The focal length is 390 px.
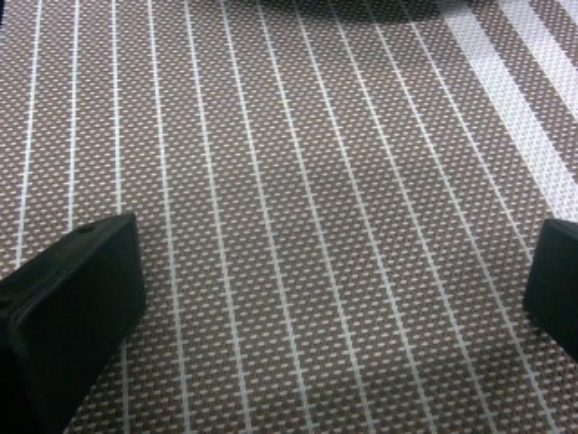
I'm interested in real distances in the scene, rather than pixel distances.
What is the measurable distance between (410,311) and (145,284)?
65 mm

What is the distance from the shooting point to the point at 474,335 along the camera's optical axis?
9.1cm

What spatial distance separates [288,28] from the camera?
137 mm

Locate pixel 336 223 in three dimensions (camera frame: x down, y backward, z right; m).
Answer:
(0.002, -0.105, 0.013)

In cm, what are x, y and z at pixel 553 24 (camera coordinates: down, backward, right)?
(-6.8, -13.4, 9.3)

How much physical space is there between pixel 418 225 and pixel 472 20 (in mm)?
85

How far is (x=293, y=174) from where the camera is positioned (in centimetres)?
11.2

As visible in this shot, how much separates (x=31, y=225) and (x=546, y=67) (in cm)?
16.4

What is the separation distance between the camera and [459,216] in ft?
0.344

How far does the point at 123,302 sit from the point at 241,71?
0.084 metres

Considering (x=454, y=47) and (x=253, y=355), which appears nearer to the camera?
(x=253, y=355)

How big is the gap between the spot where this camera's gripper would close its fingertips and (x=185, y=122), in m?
0.058

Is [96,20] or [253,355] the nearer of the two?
[253,355]

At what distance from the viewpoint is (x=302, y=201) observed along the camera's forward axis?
10.8 centimetres

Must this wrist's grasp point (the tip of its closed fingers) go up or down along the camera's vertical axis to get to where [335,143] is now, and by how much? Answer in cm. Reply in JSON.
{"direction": "up", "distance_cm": 2.9}

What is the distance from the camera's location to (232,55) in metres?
0.132

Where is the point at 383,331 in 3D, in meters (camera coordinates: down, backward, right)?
(0.027, -0.092, 0.023)

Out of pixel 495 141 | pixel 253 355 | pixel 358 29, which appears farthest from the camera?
pixel 358 29

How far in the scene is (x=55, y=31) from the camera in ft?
0.459

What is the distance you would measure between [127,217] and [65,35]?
9.6 cm

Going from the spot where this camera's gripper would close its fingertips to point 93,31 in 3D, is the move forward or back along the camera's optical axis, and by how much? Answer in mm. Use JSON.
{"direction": "forward", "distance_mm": 26}

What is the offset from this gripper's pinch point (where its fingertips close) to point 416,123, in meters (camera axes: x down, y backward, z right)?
(-0.036, -0.005, 0.027)

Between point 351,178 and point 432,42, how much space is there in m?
0.062

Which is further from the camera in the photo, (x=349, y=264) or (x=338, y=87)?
(x=338, y=87)

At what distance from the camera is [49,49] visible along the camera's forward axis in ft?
0.447

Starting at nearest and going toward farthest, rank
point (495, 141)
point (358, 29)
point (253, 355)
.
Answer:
point (253, 355), point (495, 141), point (358, 29)

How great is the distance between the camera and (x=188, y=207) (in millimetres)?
108
